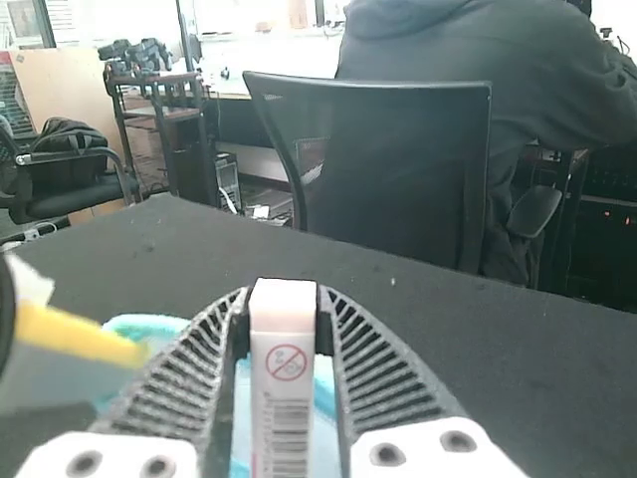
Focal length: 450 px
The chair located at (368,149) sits 28.0in from the camera.
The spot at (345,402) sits 3.5in from the camera.
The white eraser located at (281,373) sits 5.1in from the camera.
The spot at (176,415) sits 3.3in from the camera.
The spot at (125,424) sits 3.2in from the camera.
